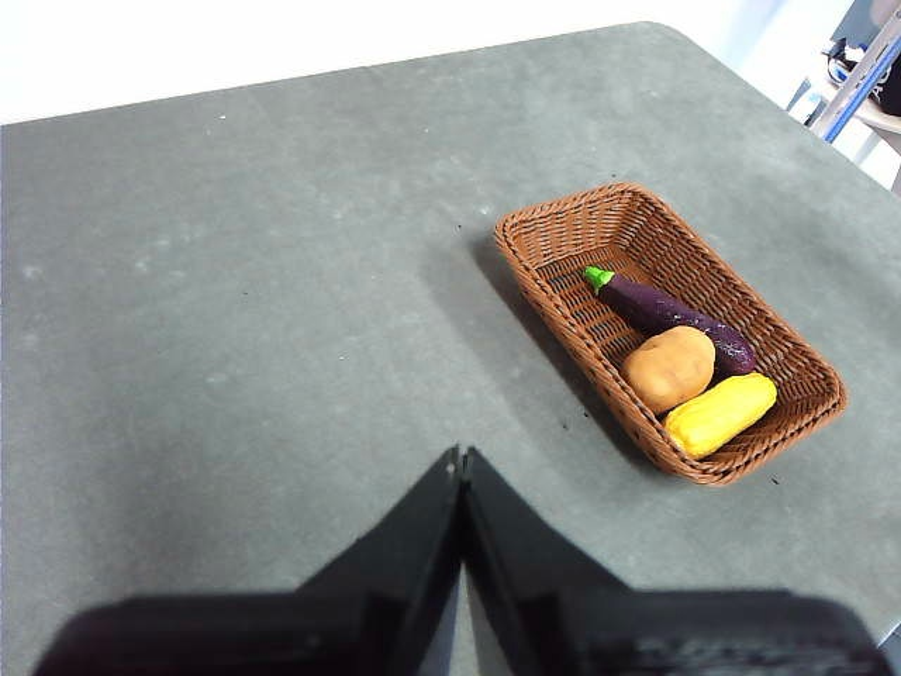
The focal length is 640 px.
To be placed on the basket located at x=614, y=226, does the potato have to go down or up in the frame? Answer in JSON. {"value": "up"}
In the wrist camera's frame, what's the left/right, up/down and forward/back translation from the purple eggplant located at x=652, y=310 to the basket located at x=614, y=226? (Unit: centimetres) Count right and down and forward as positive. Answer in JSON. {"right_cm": -1.3, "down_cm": -9.1, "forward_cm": 8.9}
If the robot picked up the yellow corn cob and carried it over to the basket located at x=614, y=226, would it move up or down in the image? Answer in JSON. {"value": "up"}
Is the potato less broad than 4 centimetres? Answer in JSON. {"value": false}
